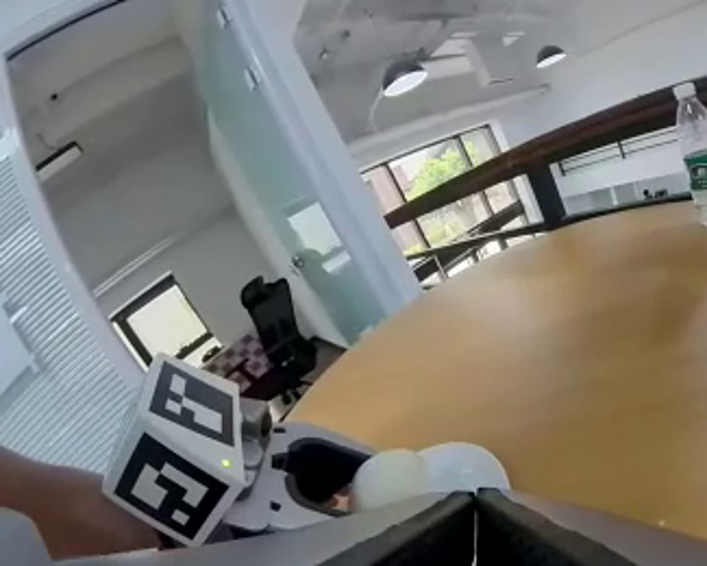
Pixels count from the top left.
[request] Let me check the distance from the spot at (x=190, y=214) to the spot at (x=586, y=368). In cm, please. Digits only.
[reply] 426.5
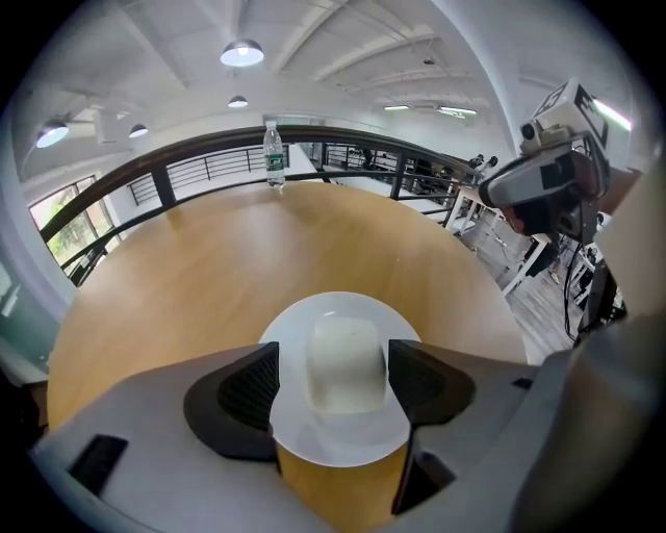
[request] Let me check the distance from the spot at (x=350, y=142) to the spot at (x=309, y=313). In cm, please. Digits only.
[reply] 87.6
